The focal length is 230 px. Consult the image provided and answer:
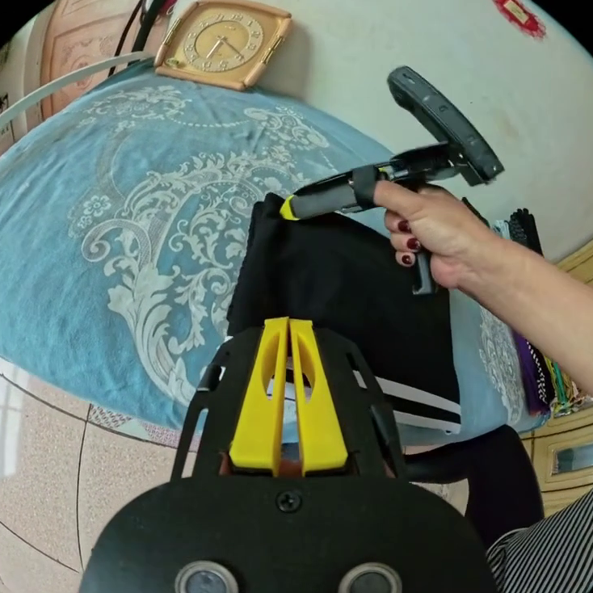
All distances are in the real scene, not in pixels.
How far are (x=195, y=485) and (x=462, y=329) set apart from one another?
2.396 feet

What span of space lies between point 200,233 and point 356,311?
275 millimetres

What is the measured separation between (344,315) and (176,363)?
0.776 feet

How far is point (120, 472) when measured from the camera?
1.870 feet

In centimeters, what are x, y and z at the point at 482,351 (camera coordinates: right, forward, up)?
(60.5, 57.5, -15.1)

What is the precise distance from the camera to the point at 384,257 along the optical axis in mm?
421

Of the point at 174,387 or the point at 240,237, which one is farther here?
the point at 240,237

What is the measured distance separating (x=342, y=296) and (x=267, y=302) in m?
0.12

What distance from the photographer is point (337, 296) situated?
1.102 feet

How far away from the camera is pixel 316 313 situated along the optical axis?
0.31m

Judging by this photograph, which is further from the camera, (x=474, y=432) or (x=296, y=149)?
(x=296, y=149)

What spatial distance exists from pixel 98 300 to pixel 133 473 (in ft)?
2.97

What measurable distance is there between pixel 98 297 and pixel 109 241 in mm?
96

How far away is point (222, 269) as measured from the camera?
0.33m

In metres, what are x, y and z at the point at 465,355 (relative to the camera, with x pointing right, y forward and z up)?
(0.471, 0.513, -0.146)

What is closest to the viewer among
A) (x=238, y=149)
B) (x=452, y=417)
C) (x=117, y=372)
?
(x=117, y=372)

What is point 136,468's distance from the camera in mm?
610

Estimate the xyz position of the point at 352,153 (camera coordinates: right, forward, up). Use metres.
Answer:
(0.216, 0.788, 0.563)

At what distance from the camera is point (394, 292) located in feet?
1.29

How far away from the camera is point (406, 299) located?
401 millimetres

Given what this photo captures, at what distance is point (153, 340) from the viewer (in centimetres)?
24.0

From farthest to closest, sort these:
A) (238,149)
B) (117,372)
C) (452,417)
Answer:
(238,149)
(452,417)
(117,372)

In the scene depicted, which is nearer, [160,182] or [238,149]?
[160,182]
